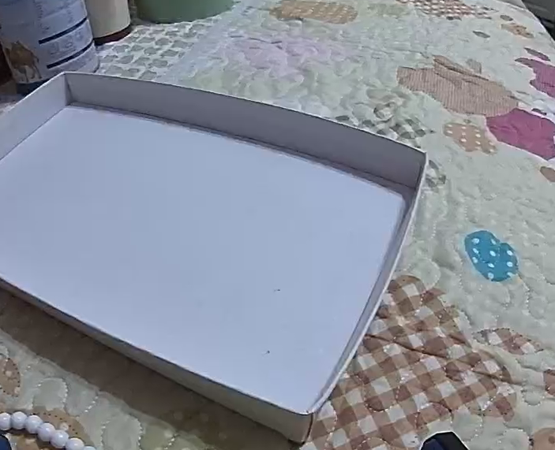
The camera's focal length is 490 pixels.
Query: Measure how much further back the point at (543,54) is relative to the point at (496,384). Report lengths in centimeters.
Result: Around 31.4 centimetres.
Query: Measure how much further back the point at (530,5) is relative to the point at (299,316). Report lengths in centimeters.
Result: Around 266.5 centimetres.
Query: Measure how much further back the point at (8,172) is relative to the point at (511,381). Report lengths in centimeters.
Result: Around 12.4 centimetres.
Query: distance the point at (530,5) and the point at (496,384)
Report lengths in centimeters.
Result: Around 363.0 centimetres.
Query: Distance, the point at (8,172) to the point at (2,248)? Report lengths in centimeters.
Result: Around 9.5 centimetres.
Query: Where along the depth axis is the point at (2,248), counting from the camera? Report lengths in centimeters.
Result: Around 30.2 centimetres.
